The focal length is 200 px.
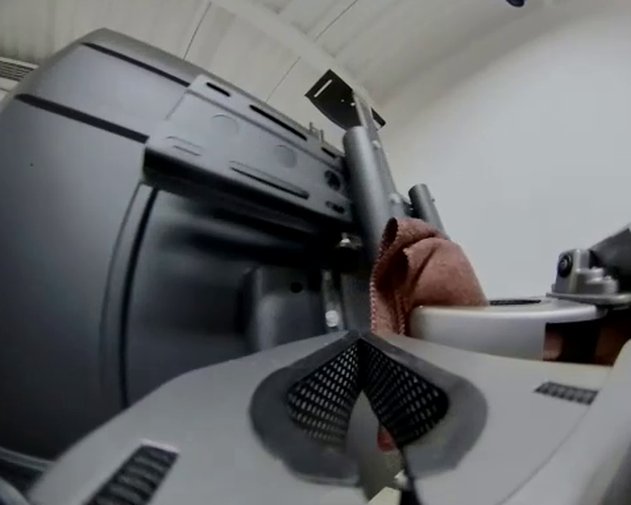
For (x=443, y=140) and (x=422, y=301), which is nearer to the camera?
(x=422, y=301)

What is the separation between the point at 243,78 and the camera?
115.2 cm

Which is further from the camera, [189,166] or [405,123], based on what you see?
[405,123]

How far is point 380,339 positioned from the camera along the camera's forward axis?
9.5 centimetres

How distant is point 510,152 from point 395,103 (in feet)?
3.00

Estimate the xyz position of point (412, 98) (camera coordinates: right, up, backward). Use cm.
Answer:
(65.2, 108.4, -105.1)

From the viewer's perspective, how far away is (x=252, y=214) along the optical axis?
0.16 metres

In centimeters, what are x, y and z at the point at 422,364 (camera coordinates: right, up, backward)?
(4.2, -4.6, -6.8)

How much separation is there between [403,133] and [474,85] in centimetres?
56.0

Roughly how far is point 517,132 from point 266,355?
126.2 centimetres

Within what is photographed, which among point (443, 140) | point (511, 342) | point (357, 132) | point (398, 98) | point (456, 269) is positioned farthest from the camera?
point (398, 98)

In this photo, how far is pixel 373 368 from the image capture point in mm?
92

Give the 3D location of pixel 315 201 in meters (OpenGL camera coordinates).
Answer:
(-0.001, 0.046, -0.176)

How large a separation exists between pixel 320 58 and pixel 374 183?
4.533 feet

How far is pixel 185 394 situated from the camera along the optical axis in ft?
0.18

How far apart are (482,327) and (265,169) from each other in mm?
181

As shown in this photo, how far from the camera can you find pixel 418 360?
7.1cm

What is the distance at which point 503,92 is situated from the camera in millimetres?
587

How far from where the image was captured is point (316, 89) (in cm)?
43.7

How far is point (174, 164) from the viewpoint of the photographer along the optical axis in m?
0.13

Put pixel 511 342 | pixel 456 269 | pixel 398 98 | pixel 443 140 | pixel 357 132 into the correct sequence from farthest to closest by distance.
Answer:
pixel 398 98 → pixel 443 140 → pixel 357 132 → pixel 456 269 → pixel 511 342

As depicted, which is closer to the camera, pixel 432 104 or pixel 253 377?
pixel 253 377

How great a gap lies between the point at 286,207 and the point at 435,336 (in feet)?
0.46
